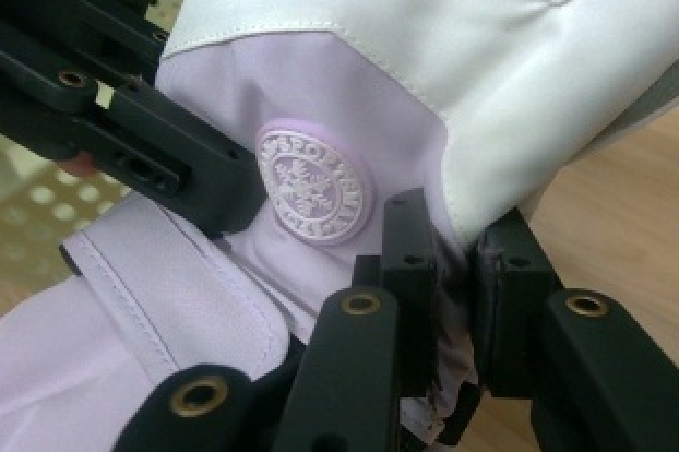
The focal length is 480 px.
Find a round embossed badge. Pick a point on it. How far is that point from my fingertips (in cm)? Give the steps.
Where the fingertips would meet: pixel (436, 236), depth ≈ 11.2 cm
Round embossed badge: pixel (319, 197), depth ≈ 9.6 cm
Forward = object depth - fingertip depth = 9.6 - 11.2 = -1.6 cm
Right of the fingertips ≈ -2.5 cm
Down from the fingertips ≈ -0.9 cm
Straight-line distance = sqrt(forward^2 + right^2 + down^2) = sqrt((-1.6)^2 + (-2.5)^2 + (-0.9)^2) = 3.1 cm
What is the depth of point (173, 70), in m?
0.099
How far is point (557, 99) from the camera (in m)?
0.076
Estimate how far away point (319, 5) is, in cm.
8.2
